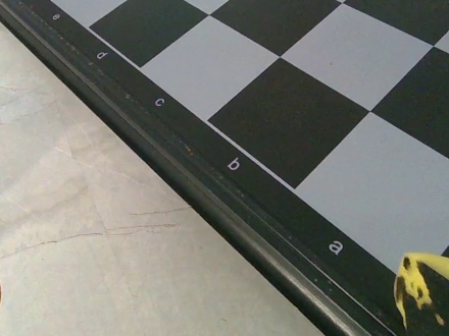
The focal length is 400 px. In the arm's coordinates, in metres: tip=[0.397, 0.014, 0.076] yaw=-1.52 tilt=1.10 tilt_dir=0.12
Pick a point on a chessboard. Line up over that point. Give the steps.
Chessboard: pixel (277, 12)
Where the gripper would land: (219, 327)
Gap right in the picture: about 0.033 m
Gap up in the picture: about 0.113 m
Picture right, in the arm's axes = (cos(yaw), sin(yaw)) = (cos(-1.52), sin(-1.52)) = (0.051, -0.999)
Picture up, in the arm's axes = (-sin(yaw), cos(yaw)) = (0.999, 0.051)
Move = gap right * picture right + gap up * picture up = 0.033 * (0.051, -0.999) + 0.113 * (0.999, 0.051) = (0.115, -0.027) m
New position = tip + move = (0.397, 0.014) + (0.115, -0.027) = (0.512, -0.013) m
Distance to move = sqrt(0.115^2 + (-0.027)^2) = 0.118 m
Lined up to begin with (within 0.02 m)? 0.118 >= 0.02, so no
